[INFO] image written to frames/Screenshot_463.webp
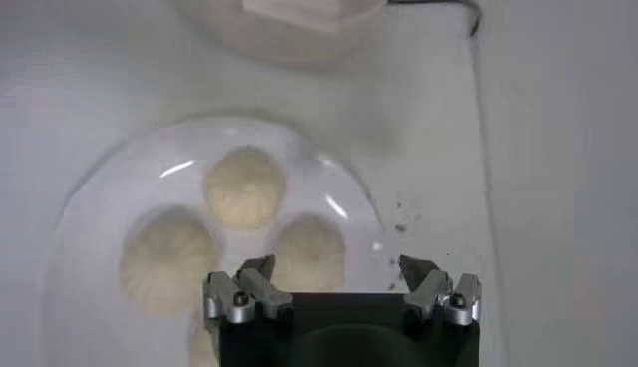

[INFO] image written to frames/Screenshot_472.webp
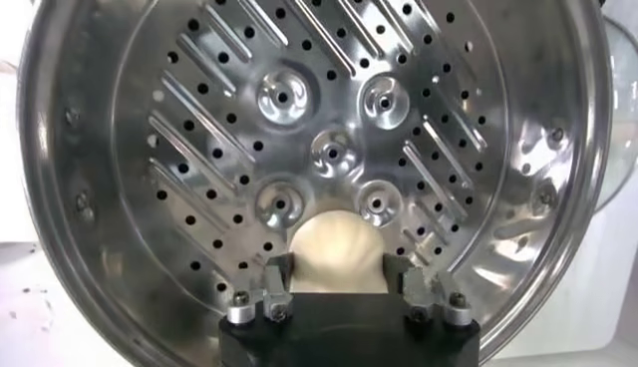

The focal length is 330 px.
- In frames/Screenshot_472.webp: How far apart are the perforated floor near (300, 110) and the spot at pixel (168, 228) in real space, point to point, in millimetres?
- 116 millimeters
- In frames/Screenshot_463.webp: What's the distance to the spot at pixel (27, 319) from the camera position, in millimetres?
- 272 millimeters
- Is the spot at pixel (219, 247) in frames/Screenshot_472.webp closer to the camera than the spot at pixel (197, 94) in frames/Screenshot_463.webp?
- yep
